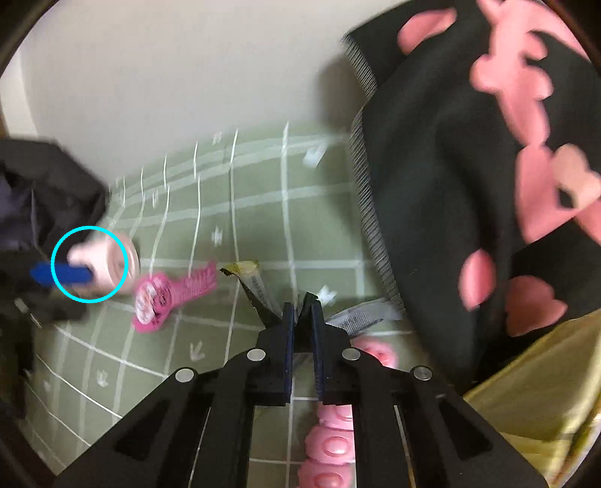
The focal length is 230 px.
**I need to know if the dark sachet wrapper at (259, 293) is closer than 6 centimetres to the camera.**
no

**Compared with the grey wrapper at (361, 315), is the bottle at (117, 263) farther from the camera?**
yes

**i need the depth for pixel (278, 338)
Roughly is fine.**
Maybe 9 centimetres.

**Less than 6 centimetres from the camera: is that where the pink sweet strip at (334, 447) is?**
no

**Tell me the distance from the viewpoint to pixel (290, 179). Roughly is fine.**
Pixel (290, 179) sits about 16 centimetres away.

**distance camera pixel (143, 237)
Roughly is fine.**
About 20 centimetres.

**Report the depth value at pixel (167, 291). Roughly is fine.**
Roughly 15 centimetres.

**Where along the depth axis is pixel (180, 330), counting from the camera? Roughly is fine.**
15 centimetres from the camera.

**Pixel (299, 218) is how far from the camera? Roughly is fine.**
15 centimetres from the camera.

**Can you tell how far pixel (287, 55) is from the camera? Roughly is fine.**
Depth: 13 centimetres.

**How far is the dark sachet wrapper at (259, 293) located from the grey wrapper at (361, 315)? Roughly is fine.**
About 6 centimetres apart.

